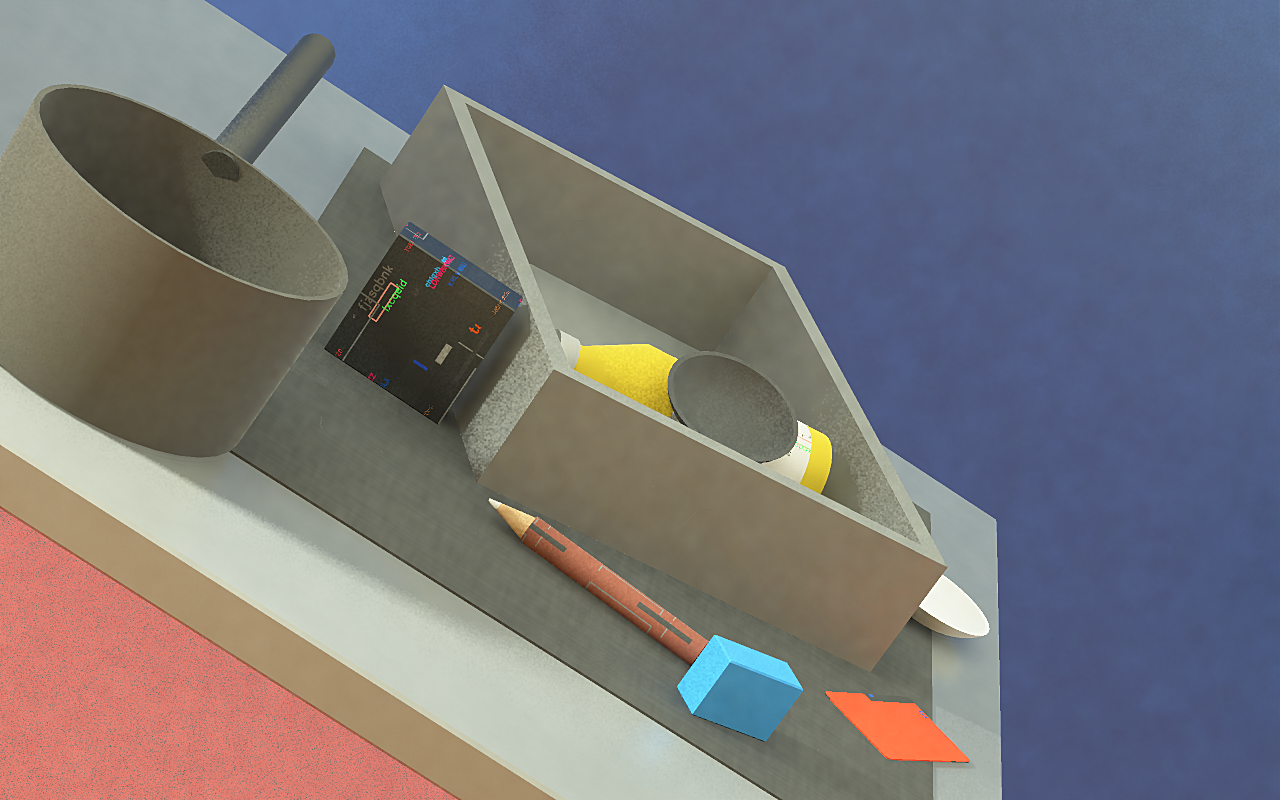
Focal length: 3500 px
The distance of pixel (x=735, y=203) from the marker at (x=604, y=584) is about 2.59 m.
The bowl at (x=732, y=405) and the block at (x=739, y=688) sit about 0.28 m from each other.
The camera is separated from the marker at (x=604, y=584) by 1.78 m.
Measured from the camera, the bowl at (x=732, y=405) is 1.97 m away.
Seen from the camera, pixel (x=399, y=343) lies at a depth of 1.85 m.
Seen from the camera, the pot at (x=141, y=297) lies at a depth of 1.58 m.
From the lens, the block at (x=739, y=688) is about 1.73 m away.
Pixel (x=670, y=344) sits 2.21 m from the camera.
